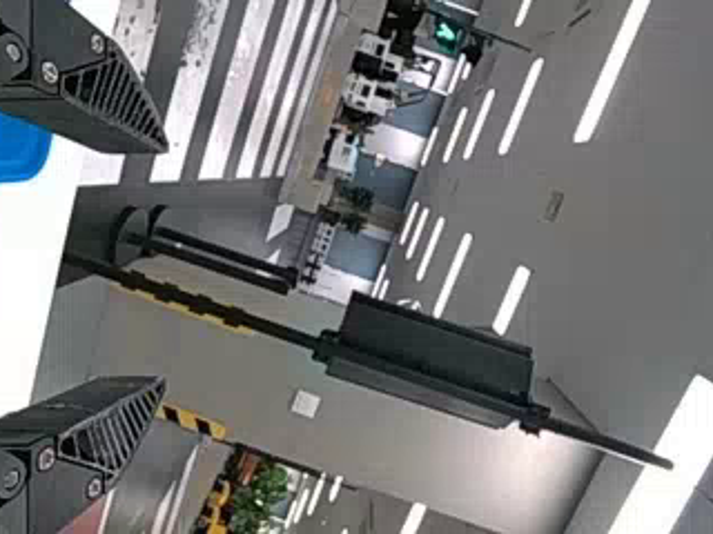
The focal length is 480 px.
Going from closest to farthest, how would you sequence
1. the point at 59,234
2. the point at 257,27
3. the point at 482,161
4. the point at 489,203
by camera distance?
the point at 59,234, the point at 257,27, the point at 489,203, the point at 482,161

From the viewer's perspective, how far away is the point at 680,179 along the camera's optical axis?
105.52 inches

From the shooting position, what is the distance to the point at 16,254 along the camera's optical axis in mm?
469

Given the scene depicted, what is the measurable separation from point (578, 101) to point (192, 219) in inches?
137.84

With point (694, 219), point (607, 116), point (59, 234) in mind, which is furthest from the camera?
point (607, 116)

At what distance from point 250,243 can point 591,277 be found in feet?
11.790

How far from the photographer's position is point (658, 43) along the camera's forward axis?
11.087 feet

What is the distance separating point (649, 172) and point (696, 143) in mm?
346

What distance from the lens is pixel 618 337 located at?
8.991ft

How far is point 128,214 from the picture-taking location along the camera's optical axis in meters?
2.289

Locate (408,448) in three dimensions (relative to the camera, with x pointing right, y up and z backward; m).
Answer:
(0.265, -0.932, -2.487)

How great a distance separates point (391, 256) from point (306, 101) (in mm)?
6280

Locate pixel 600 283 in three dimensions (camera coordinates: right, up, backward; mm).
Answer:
(1528, -105, -3096)

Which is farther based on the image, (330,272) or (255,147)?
(330,272)

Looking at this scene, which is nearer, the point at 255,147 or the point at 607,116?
the point at 607,116

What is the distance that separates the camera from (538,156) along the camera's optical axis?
4.924 meters

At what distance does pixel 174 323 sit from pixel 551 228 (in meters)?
3.079

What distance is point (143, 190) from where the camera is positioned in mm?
2405

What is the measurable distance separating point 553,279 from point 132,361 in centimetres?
298.0

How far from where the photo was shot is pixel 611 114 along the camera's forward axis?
3.701 metres

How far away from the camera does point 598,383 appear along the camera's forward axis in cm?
277.2

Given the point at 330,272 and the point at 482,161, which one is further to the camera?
the point at 330,272

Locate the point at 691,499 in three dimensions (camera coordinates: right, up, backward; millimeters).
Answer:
(1274, -889, -1891)
